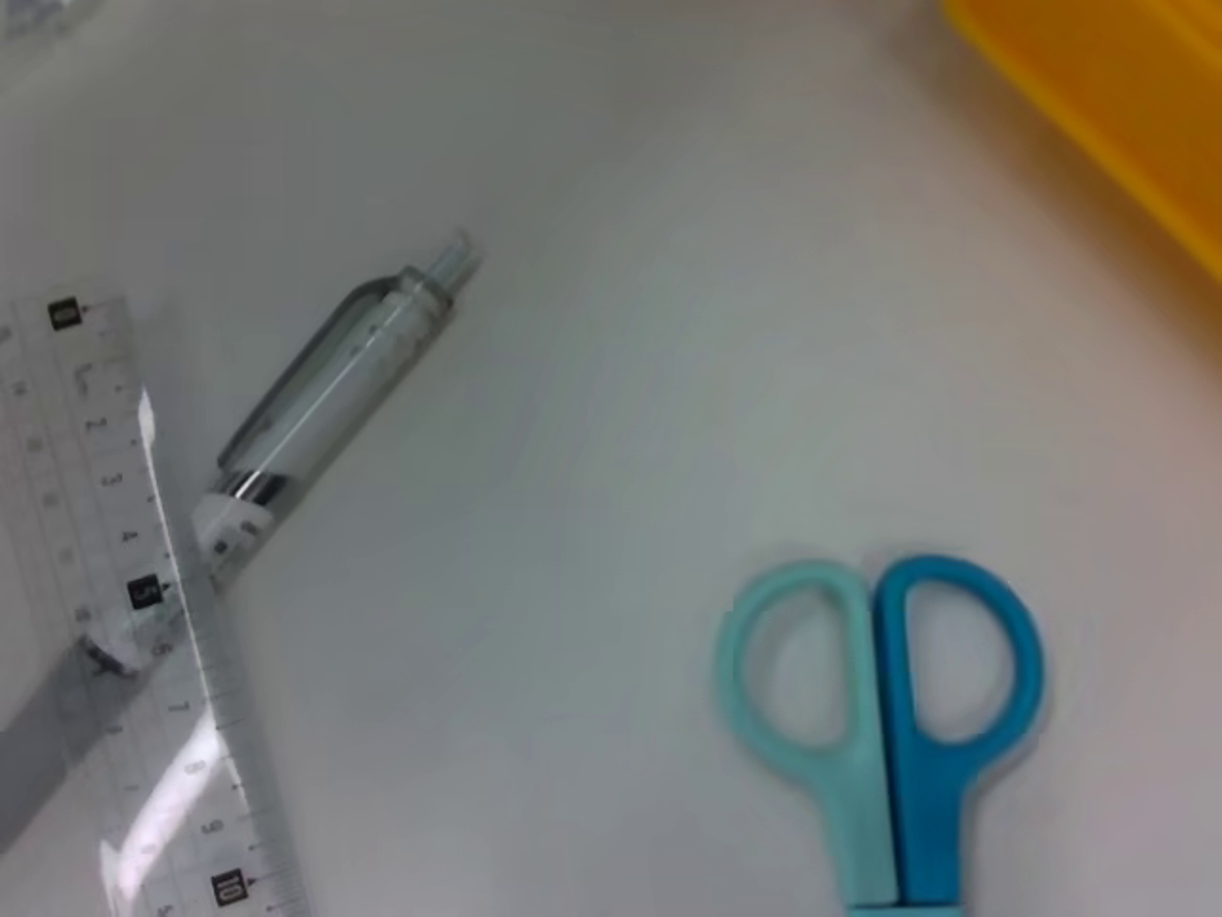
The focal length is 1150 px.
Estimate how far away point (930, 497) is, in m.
0.198
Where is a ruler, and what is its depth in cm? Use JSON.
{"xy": [163, 765], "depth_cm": 19.2}
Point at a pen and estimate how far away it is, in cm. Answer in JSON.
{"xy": [325, 409], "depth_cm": 20.2}
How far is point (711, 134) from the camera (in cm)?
21.6
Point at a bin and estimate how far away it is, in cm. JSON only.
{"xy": [1127, 98], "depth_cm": 17.1}
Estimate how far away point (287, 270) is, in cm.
21.5
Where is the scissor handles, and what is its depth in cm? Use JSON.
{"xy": [890, 669], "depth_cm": 18.6}
